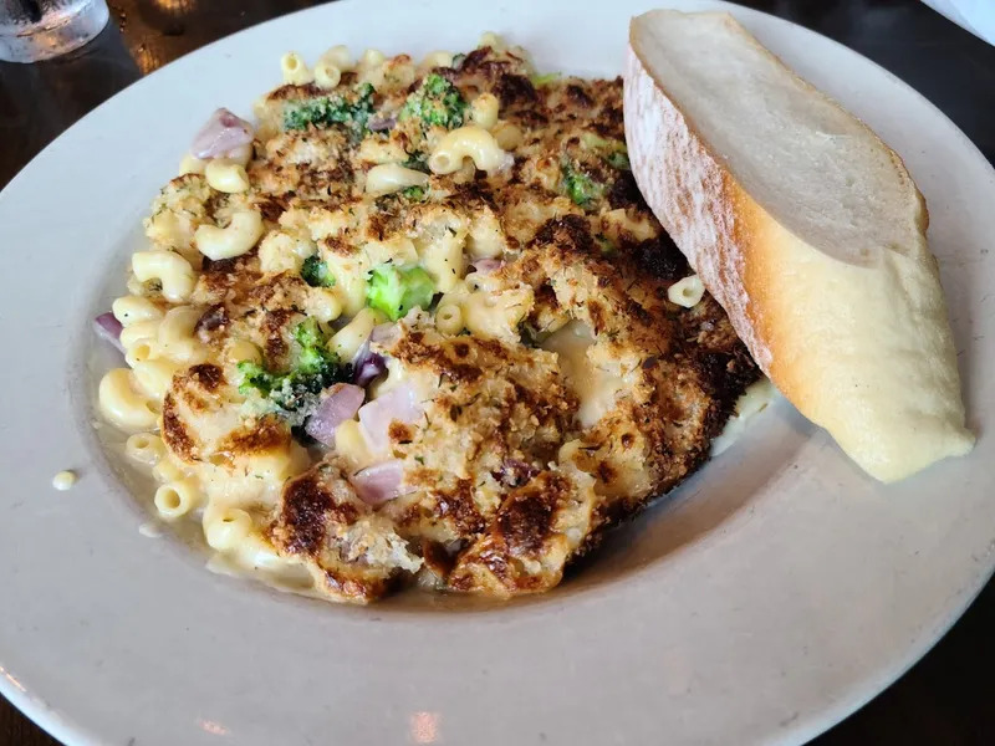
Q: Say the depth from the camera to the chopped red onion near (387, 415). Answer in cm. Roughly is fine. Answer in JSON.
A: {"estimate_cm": 34}
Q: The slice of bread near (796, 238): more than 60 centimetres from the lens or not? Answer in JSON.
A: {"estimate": false}
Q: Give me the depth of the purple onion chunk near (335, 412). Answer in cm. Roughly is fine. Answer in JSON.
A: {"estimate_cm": 36}
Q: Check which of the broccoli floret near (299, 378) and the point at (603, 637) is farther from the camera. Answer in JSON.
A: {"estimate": "broccoli floret near (299, 378)"}
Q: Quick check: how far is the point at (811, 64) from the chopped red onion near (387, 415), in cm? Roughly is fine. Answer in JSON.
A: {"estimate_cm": 21}
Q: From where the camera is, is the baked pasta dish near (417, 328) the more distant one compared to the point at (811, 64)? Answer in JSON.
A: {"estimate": false}
